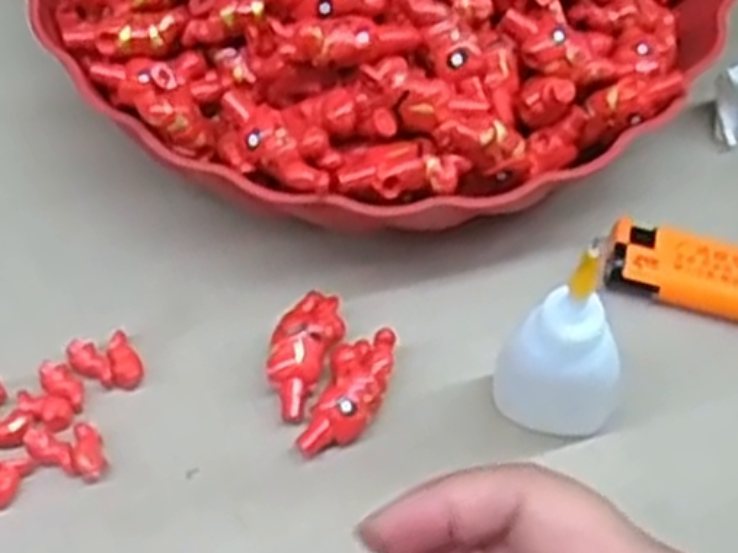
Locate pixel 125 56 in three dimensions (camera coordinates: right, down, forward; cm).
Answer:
(-7.5, -6.8, 34.9)

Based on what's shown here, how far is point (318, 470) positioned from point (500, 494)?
87 mm

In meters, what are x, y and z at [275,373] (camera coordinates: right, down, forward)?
(-0.028, 0.029, 0.342)

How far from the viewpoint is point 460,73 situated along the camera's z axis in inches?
13.32

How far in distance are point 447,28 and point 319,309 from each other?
0.093m

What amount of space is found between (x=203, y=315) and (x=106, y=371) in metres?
0.035

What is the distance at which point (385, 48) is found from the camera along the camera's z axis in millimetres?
329

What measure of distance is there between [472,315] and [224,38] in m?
0.114

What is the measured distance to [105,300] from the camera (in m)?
0.362

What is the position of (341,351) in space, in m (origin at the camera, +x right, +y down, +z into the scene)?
(-0.008, 0.023, 0.345)

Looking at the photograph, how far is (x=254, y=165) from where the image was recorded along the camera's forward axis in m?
0.334

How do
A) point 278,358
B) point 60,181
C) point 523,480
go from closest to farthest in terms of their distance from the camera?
point 523,480, point 278,358, point 60,181

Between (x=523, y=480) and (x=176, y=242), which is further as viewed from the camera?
(x=176, y=242)

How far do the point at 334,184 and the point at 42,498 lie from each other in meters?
0.123

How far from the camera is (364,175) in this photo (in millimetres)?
328

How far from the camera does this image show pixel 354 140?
33.2 centimetres

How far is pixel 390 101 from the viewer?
332 millimetres

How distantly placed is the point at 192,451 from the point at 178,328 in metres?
0.041

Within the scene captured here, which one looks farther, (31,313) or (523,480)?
(31,313)

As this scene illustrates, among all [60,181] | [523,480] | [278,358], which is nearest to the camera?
[523,480]

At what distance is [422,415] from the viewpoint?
342 millimetres

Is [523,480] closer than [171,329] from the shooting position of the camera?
Yes

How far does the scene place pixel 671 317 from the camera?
359 mm
